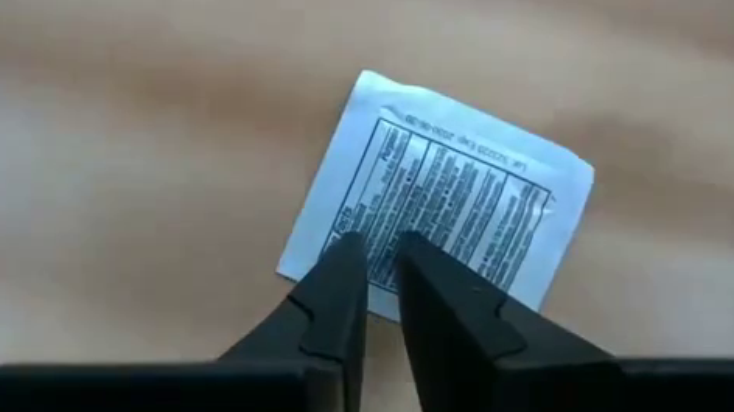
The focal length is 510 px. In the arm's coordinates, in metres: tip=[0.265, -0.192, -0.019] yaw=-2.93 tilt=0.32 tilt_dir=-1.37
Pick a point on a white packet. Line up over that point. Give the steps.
White packet: pixel (434, 171)
Spot straight below the gripper: (387, 249)
Error right in the image ~ 0.009 m
Error up in the image ~ 0.017 m
Image right, in the arm's axes = (cos(yaw), sin(yaw)) = (cos(-2.93), sin(-2.93)) = (-0.978, -0.210)
Image up, in the arm's axes = (-sin(yaw), cos(yaw)) = (0.210, -0.978)
Move = error right * image right + error up * image up = 0.009 * (-0.978, -0.210) + 0.017 * (0.210, -0.978) = (-0.005, -0.019) m
Target = tip + move = (0.265, -0.192) + (-0.005, -0.019) = (0.260, -0.211) m
Distance to move = sqrt((-0.005)**2 + (-0.019)**2) = 0.01965 m
Lined up before moving (within 0.02 m)? 0.01965 < 0.02, so yes
